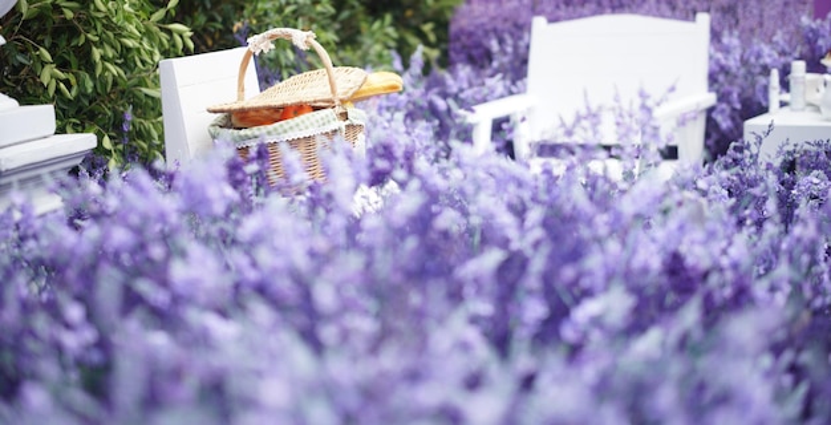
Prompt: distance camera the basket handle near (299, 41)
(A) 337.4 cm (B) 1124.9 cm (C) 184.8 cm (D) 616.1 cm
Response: (A)

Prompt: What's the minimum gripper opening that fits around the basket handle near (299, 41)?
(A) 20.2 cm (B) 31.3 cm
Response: (A)

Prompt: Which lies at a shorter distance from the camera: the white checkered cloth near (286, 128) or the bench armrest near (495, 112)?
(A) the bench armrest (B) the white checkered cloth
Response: (B)

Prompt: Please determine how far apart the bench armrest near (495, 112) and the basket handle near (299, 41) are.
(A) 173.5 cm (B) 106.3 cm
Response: (B)

